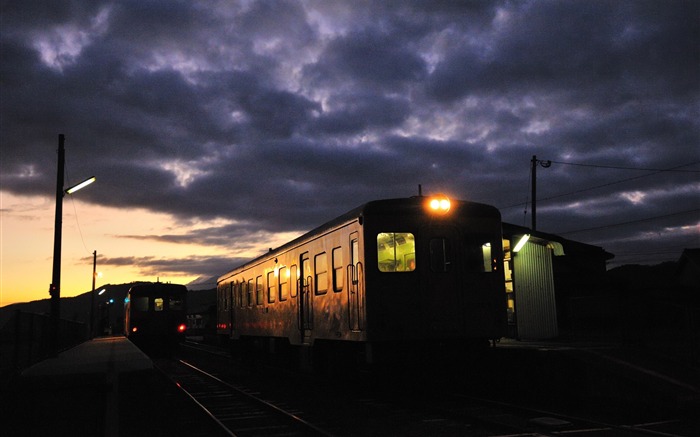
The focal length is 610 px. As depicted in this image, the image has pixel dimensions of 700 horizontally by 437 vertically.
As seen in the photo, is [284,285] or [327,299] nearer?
[327,299]

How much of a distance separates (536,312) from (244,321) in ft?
30.2

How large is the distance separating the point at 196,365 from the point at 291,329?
7257 mm

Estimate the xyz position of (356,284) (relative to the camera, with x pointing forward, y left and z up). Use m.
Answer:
(10.59, -0.11, -1.14)

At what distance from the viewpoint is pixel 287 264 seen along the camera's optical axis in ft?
48.7

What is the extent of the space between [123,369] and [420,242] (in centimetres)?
522

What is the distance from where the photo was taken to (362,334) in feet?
33.7

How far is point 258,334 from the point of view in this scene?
711 inches

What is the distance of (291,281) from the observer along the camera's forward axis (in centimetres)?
1448

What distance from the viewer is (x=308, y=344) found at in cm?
1320

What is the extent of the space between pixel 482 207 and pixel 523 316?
738cm

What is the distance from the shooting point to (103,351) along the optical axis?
14.9 m

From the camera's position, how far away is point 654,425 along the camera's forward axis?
7859 millimetres

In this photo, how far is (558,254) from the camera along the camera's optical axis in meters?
18.1

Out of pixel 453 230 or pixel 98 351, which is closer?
pixel 453 230

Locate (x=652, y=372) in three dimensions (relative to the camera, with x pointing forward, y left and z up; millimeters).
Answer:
(9477, -4691, -2388)

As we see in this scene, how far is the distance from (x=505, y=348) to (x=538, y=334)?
567 centimetres

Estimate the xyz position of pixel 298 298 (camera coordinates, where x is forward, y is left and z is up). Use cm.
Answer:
(1379, 116, -181)

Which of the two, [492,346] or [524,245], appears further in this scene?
[524,245]

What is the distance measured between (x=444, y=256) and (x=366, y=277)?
1.52 metres

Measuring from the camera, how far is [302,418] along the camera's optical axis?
9.17 metres
